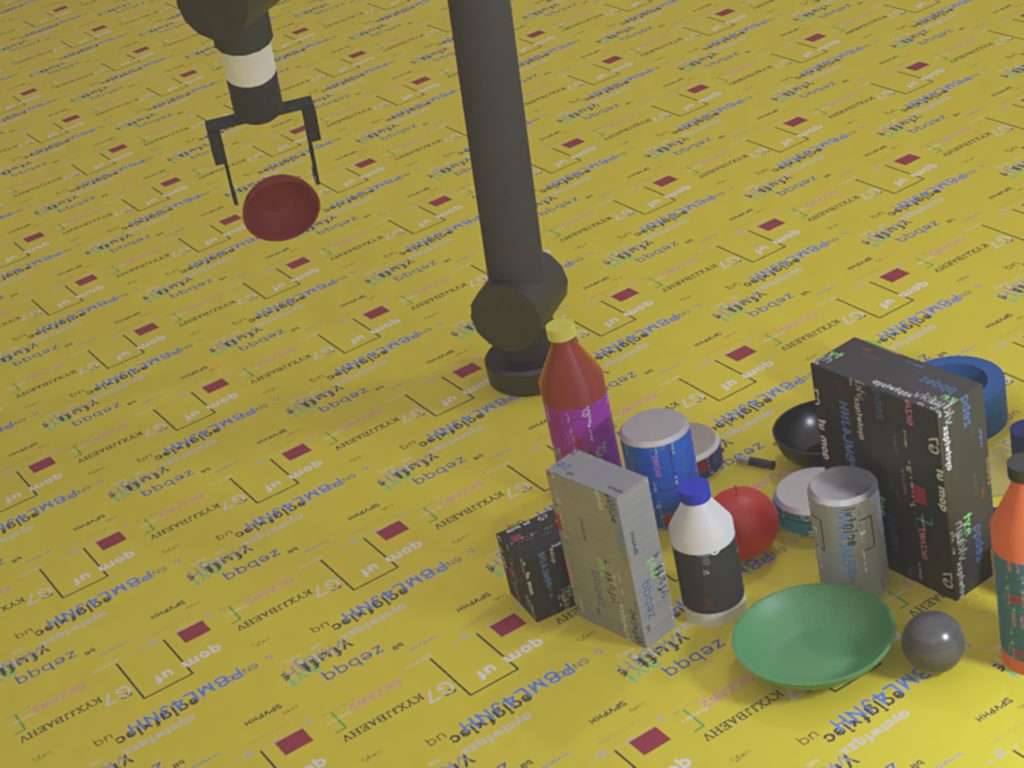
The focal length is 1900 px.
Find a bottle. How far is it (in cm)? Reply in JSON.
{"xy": [576, 398], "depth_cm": 198.3}
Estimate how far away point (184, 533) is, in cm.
217.2
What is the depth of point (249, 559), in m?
2.097
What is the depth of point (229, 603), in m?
2.030
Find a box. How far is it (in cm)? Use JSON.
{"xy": [913, 458], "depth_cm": 174.3}
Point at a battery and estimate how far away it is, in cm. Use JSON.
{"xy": [755, 462], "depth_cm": 205.0}
